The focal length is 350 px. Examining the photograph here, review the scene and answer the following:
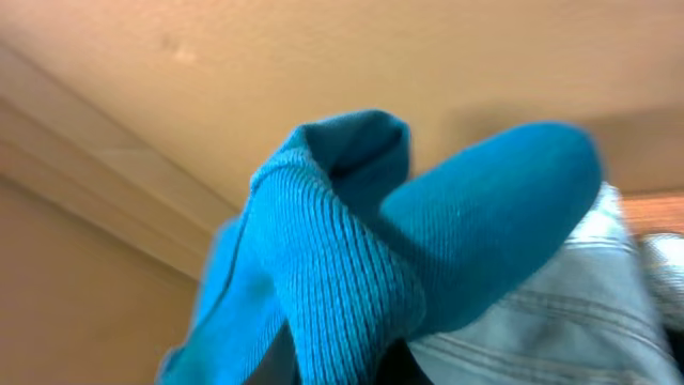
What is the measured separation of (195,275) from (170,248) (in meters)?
0.048

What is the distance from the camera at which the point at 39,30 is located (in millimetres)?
288

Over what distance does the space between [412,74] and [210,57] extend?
149 mm

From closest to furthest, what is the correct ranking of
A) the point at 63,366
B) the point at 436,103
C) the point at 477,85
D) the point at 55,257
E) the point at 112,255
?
1. the point at 477,85
2. the point at 436,103
3. the point at 63,366
4. the point at 55,257
5. the point at 112,255

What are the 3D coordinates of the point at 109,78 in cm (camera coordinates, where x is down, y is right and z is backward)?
(-10.4, -21.0, -31.0)

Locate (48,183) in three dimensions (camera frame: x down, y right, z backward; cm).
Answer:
(-1.1, -30.6, -35.7)

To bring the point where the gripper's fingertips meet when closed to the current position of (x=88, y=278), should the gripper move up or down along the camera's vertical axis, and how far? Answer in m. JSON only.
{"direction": "down", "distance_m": 0.057}

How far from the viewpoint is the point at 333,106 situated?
0.258 m

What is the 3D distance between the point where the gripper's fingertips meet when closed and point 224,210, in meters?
0.401

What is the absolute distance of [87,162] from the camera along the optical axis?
36.8cm

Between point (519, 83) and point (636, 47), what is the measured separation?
51mm

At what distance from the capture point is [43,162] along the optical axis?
35.0 centimetres

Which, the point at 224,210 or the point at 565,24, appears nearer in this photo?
the point at 565,24

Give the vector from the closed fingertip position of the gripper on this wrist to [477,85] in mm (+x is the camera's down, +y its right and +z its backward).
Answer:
(-98, 81, -109)

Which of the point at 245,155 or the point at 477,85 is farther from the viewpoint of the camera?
the point at 245,155

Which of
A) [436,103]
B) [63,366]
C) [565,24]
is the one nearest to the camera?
[565,24]

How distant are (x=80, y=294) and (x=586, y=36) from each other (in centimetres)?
47.2

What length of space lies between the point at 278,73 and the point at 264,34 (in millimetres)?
30

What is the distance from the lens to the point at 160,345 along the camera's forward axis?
0.395m

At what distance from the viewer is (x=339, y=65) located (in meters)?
0.224

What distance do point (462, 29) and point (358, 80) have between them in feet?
0.243

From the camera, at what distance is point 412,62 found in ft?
0.669

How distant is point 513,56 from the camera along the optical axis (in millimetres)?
182

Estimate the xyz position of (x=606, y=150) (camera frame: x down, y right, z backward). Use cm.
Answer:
(-2.8, 17.3, -22.4)

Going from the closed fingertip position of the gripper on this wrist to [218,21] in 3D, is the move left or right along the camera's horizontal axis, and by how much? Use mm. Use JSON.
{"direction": "left", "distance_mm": 80}

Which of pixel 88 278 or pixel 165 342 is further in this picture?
pixel 165 342

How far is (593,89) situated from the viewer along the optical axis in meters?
0.188
